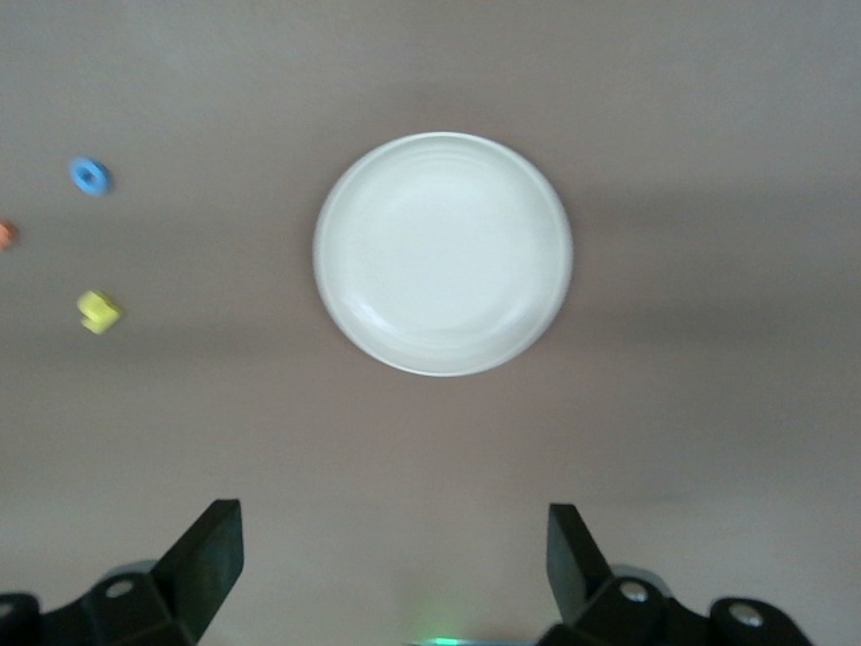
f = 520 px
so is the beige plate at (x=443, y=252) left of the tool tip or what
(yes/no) No
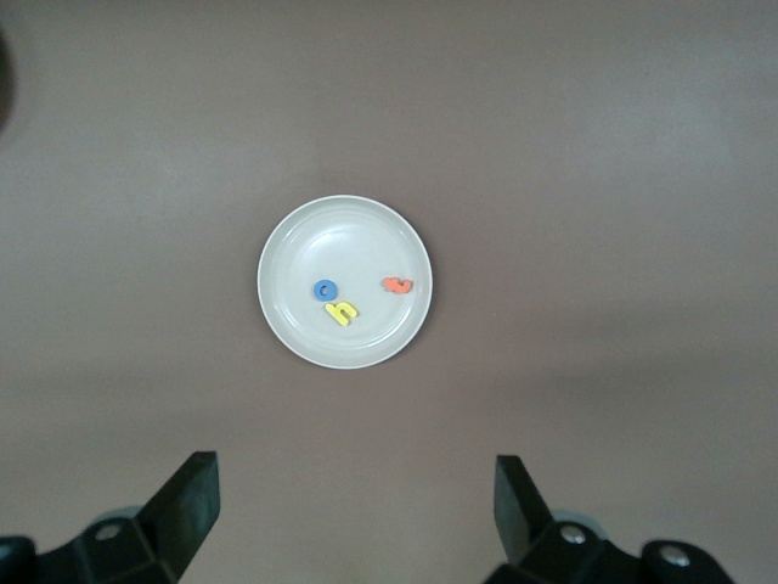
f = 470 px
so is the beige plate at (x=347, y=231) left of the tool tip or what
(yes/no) Yes
